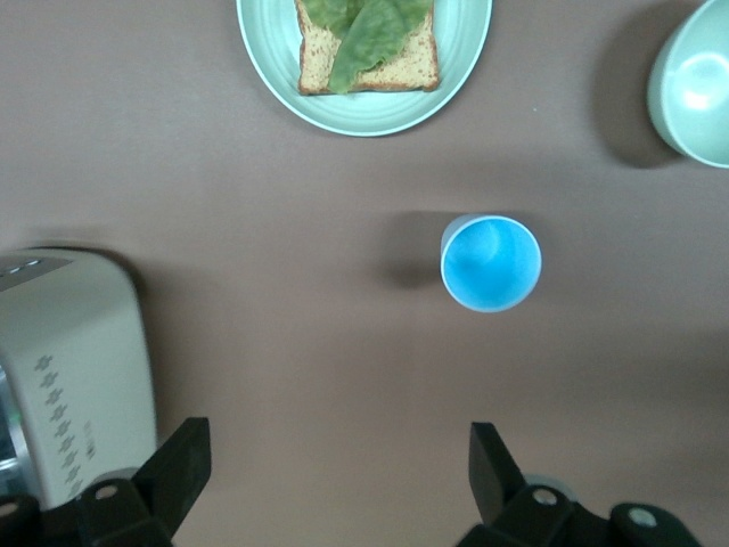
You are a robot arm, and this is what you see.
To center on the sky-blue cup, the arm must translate right.
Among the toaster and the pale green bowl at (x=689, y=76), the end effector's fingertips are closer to the toaster.
